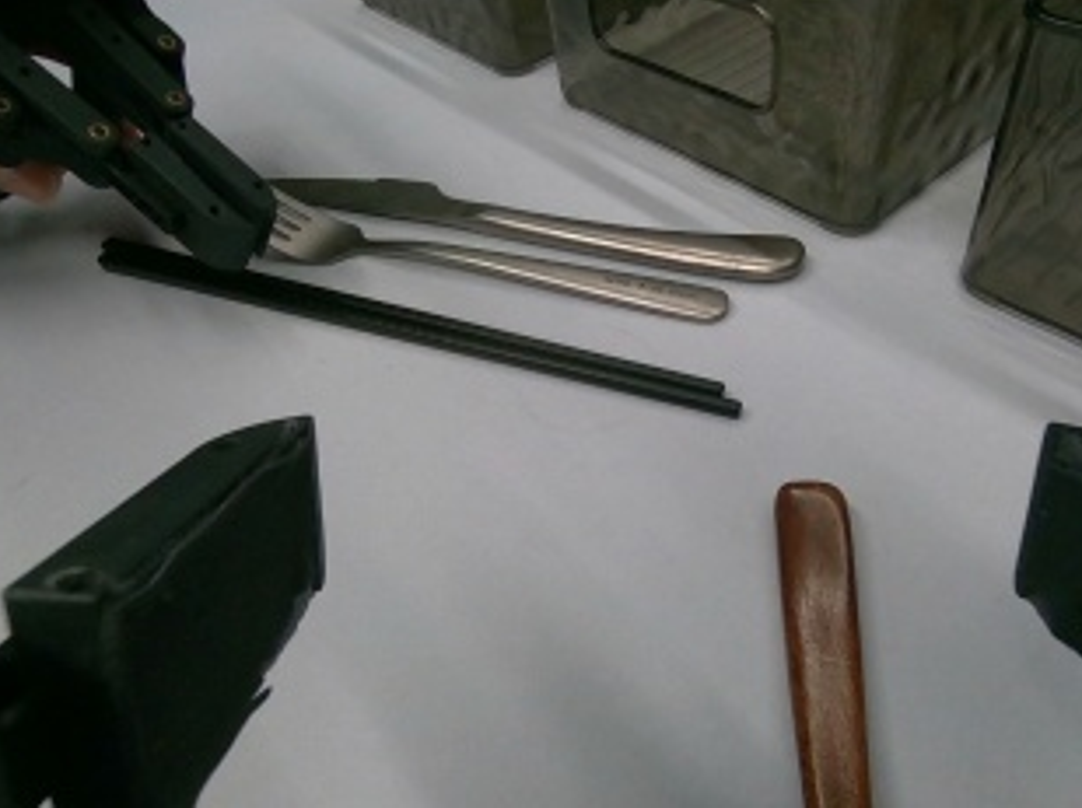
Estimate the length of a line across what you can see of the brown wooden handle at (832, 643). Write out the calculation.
Real size ≈ 1.4 cm
Opposite edges: (785, 648), (858, 641)
Size in the image = √((858 - 785)² + (648 - 641)²) = 73 px
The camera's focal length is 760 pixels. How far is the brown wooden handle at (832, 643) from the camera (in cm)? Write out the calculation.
Distance = focal length · real size / size in the image = 760 · 1.4 / 73 = 14.6 cm
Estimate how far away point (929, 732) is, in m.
0.139
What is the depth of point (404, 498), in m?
0.192
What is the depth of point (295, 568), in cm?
7.5
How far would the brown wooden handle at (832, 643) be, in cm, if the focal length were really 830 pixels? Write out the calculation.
Distance = focal length · real size / size in the image = 830 · 1.4 / 73 = 15.9 cm
